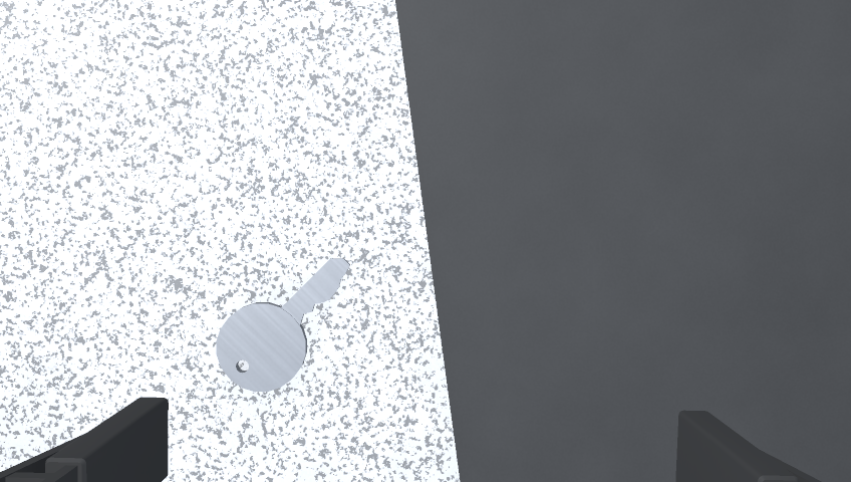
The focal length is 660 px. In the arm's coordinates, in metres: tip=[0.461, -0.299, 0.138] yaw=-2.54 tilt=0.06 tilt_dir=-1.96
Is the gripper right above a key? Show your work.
Key: at (274, 333)
Spot straight below the gripper: (412, 364)
Error right in the picture: about -0.044 m
Error up in the picture: about 0.010 m
Picture right, in the arm's axes = (cos(yaw), sin(yaw)) = (cos(-2.54), sin(-2.54)) = (-0.824, -0.566)
Picture up, in the arm's axes = (-sin(yaw), cos(yaw)) = (0.566, -0.824)
Move = error right * picture right + error up * picture up = -0.044 * (-0.824, -0.566) + 0.010 * (0.566, -0.824) = (0.042, 0.017) m
Goal = tip + move = (0.461, -0.299) + (0.042, 0.017) = (0.503, -0.282) m
Length of the move = sqrt(0.042^2 + 0.017^2) = 0.045 m
Lined up (within 0.02 m)? 0.045 >= 0.02, so no
